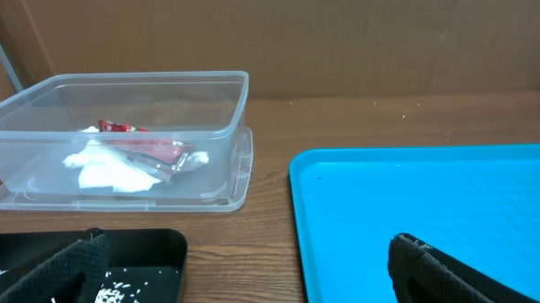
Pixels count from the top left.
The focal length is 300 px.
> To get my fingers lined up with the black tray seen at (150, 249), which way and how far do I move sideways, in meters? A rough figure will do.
Something like 0.09 meters to the left.
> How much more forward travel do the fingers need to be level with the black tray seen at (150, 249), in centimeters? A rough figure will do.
Still 13 centimeters.
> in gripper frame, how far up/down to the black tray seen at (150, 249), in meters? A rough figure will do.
Shift 0.14 meters down.
